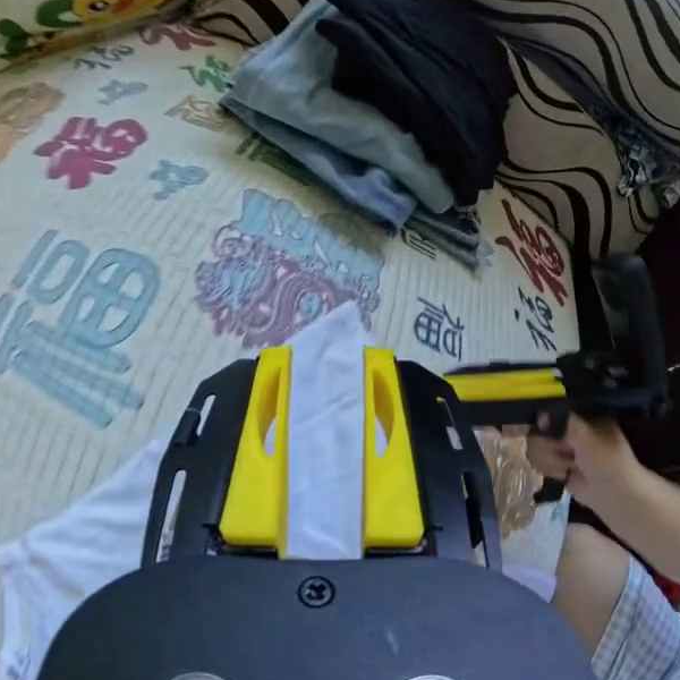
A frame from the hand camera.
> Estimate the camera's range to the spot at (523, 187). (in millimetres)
Approximately 570 mm.
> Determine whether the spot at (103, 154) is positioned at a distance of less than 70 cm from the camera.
Yes
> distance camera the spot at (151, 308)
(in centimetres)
It's roughly 24.2 cm from the lens.
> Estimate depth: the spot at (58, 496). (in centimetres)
I'd say 16.2 cm.
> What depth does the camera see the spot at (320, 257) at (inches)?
Its depth is about 12.9 in.
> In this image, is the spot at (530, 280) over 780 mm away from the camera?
No
